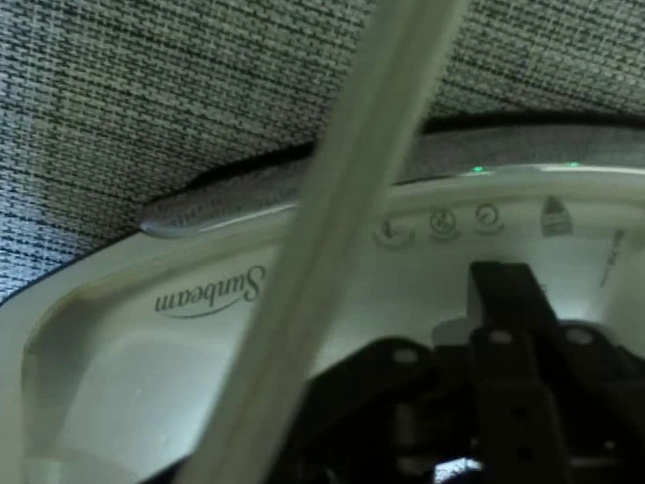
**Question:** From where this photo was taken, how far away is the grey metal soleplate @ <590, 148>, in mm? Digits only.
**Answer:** 174

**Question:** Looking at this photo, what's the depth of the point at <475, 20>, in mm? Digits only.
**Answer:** 181

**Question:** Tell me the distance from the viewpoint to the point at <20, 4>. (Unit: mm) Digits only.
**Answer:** 182

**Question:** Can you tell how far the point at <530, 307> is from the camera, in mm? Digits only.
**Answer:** 140

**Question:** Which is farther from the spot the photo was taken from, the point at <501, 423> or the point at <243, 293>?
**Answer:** point at <243, 293>

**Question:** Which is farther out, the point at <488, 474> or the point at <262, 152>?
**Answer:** point at <262, 152>

